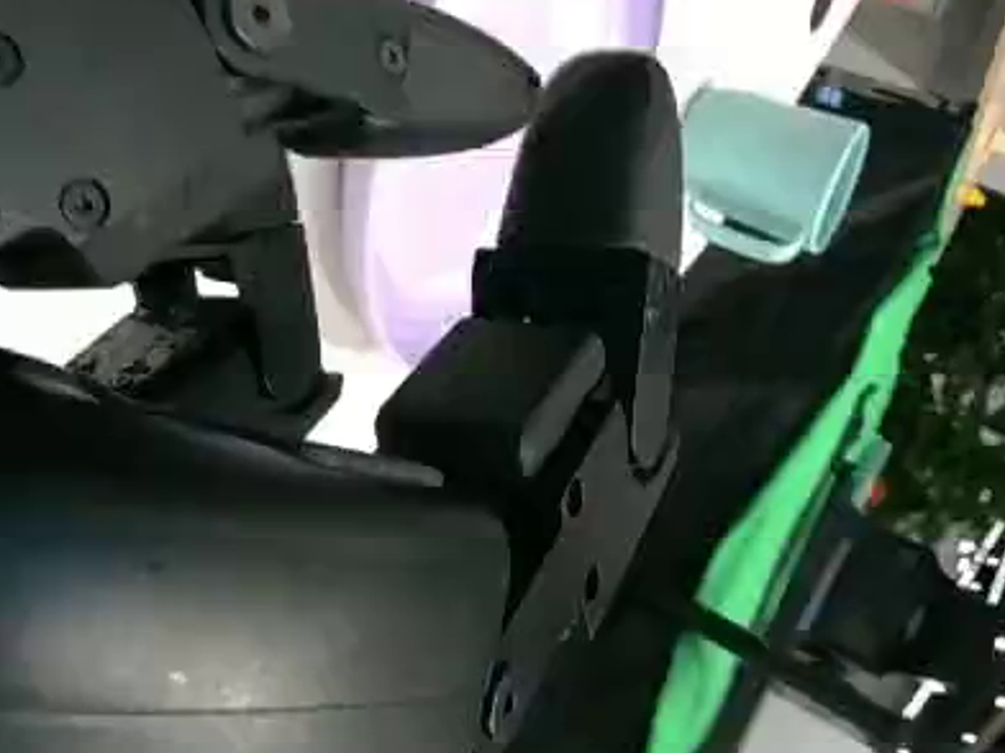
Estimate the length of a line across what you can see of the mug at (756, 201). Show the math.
Actual span: about 9.3 cm
Opposite edges: (743, 256), (782, 103)
Span in pixels = sqrt((782 - 743)^2 + (256 - 103)^2) = 158 px
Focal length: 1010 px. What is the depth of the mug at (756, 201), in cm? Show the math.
Depth = focal length * actual span / span in pixels = 1010 * 9.3 / 158 = 59.4 cm
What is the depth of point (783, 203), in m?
0.560
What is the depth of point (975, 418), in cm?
441.3
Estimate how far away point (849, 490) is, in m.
1.524
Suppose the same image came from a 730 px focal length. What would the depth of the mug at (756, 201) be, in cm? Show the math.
Depth = focal length * actual span / span in pixels = 730 * 9.3 / 158 = 43.0 cm
